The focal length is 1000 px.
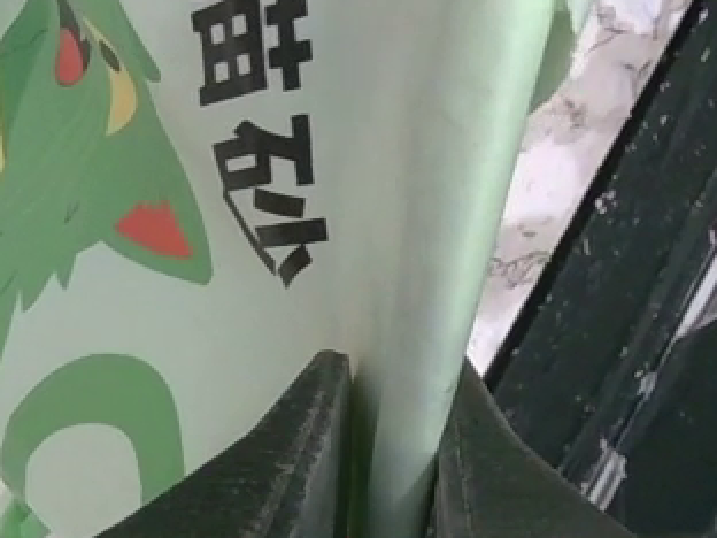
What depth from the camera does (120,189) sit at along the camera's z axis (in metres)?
0.205

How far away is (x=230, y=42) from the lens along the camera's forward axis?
0.547 feet

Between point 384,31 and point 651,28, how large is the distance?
0.990ft

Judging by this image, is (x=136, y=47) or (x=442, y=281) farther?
(x=136, y=47)

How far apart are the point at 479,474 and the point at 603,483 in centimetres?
33.1

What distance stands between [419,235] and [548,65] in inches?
1.04

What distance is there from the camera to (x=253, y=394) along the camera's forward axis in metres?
0.170

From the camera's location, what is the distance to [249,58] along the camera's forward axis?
16.3cm

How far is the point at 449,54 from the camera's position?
0.115 metres

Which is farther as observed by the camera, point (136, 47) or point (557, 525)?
point (136, 47)

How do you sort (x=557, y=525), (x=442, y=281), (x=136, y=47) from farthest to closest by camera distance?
(x=136, y=47)
(x=442, y=281)
(x=557, y=525)

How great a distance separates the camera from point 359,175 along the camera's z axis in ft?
0.449

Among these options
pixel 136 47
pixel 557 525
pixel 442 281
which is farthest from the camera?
pixel 136 47

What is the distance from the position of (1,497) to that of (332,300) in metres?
0.226

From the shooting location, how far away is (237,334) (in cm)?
17.5

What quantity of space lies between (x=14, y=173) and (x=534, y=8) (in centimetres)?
16.8

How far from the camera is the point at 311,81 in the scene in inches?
5.88

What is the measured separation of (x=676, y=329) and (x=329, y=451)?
1.098 ft

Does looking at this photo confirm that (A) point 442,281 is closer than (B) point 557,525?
No

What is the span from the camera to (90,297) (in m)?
0.209

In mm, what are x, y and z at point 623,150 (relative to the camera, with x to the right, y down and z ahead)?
(110, -49, 401)

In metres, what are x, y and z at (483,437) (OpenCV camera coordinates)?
(0.014, 0.018, 0.106)

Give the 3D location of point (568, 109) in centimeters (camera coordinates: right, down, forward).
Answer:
(8.4, -6.3, 38.9)
